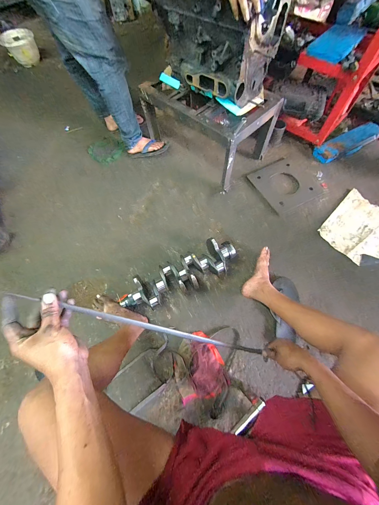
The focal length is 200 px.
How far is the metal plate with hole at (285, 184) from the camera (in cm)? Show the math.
Edges: (268, 203), (322, 173)
Real size: about 34.0 cm
Apparent size = sqrt((322 - 268)^2 + (203 - 173)^2) = 62 px
Depth = focal length * real size / apparent size = 200 * 34.0 / 62 = 109.7 cm
